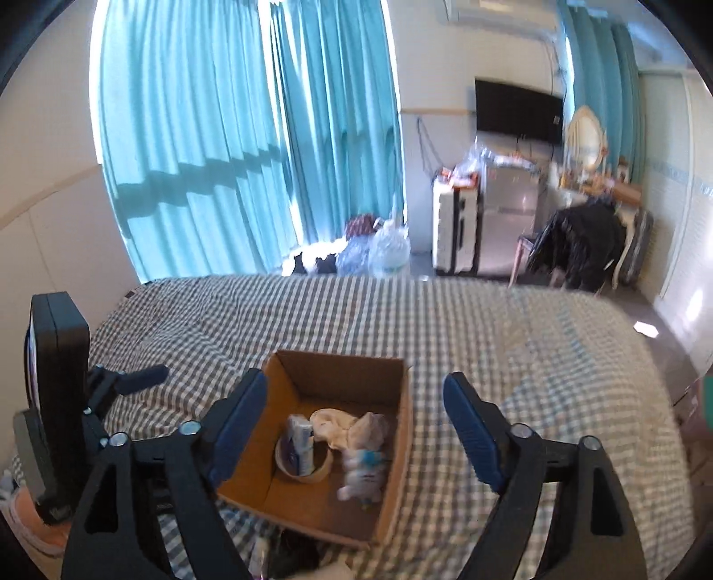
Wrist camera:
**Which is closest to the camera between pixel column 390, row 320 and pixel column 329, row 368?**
Pixel column 329, row 368.

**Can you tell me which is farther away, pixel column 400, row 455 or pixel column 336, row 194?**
Pixel column 336, row 194.

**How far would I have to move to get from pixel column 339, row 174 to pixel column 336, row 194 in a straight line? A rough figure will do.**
0.2 m.

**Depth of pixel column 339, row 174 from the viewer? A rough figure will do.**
2.1 m.

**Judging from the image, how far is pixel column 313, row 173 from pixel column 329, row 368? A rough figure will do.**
2.1 m.

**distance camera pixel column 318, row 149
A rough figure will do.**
2.0 m.

